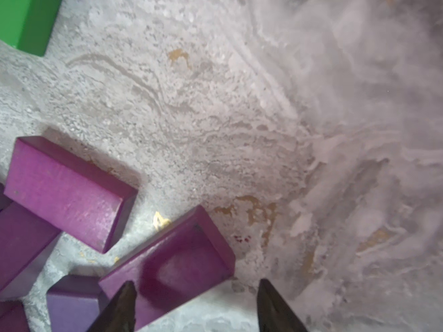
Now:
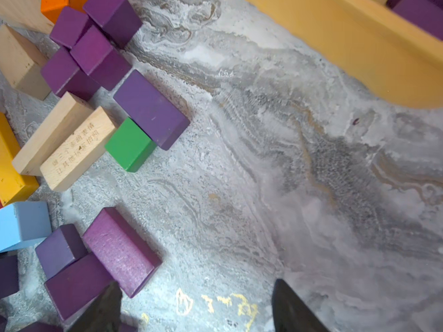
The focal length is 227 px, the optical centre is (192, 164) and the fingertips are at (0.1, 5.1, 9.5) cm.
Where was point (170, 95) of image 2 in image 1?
out of view
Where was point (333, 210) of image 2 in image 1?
[392, 8]
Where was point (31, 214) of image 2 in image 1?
out of view
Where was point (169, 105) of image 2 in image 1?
out of view
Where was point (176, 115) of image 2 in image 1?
out of view
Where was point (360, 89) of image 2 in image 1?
out of view
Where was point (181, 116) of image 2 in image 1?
out of view
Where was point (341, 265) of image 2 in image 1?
[411, 103]
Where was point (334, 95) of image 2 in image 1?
out of view
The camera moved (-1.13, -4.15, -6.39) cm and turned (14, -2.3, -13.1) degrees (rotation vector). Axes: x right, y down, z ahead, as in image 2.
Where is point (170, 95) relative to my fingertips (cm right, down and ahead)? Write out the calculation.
Match in image 1: out of view, so can't triangulate
Depth ≈ 18.9 cm
Right of the camera ≈ -1.8 cm
Down from the camera ≈ -5.4 cm
From the fingertips = (right, down, depth) - fingertips = (-1.8, -5.4, 18.9) - (0.1, 5.1, 9.5) = (-1.9, -10.5, 9.4) cm
Between the fingers? no
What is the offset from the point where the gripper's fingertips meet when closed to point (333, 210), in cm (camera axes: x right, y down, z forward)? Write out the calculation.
Match in image 1: (392, 8)
Lens distortion: small, but non-square pixels can throw off triangulation
Depth ≈ 14.8 cm
Right of the camera ≈ 9.2 cm
Down from the camera ≈ 2.8 cm
From the fingertips = (right, down, depth) - fingertips = (9.2, 2.8, 14.8) - (0.1, 5.1, 9.5) = (9.1, -2.3, 5.3) cm
Between the fingers? no
